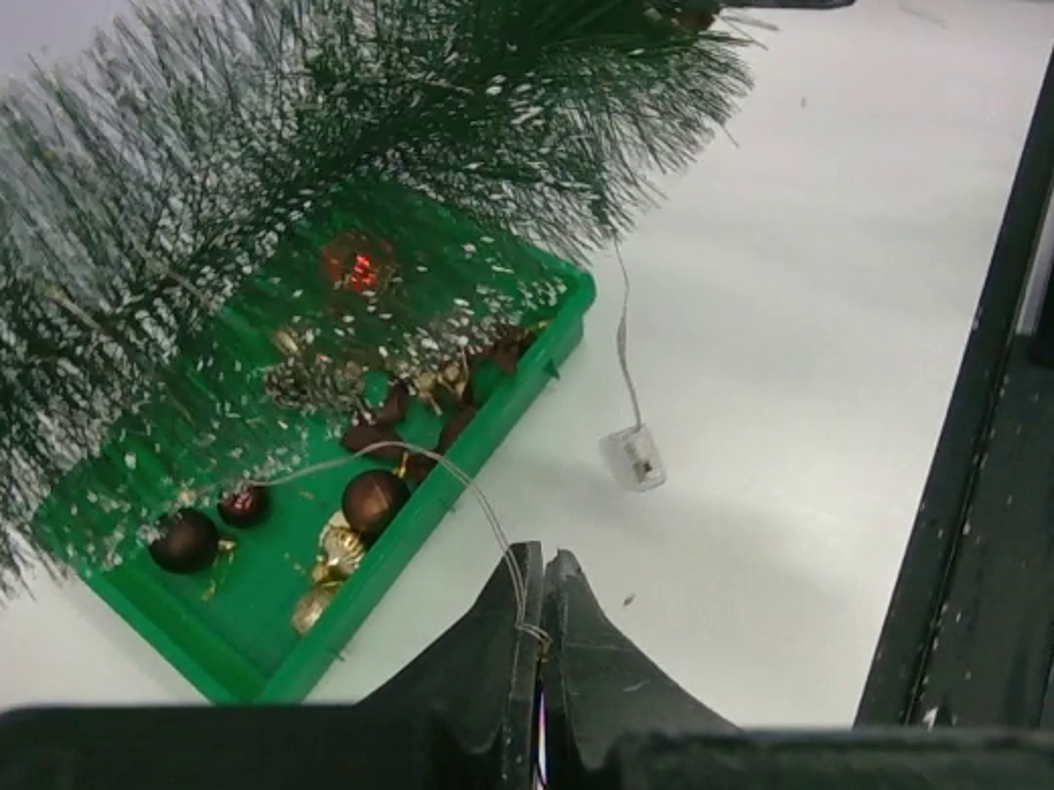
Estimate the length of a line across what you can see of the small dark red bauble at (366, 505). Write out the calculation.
Actual span ≈ 4.5 cm
Opposite edges: (348, 524), (395, 477)
Apparent span = √((395 - 348)² + (524 - 477)²) = 66 px
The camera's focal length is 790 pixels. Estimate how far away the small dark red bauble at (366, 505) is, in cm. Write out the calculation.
Depth = focal length × actual span / apparent span = 790 × 4.5 / 66 = 53.9 cm
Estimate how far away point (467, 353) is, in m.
0.58
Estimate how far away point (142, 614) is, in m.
0.51
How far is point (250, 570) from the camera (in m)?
0.57
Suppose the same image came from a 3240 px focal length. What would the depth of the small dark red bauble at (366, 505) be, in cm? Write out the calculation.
Depth = focal length × actual span / apparent span = 3240 × 4.5 / 66 = 220.9 cm
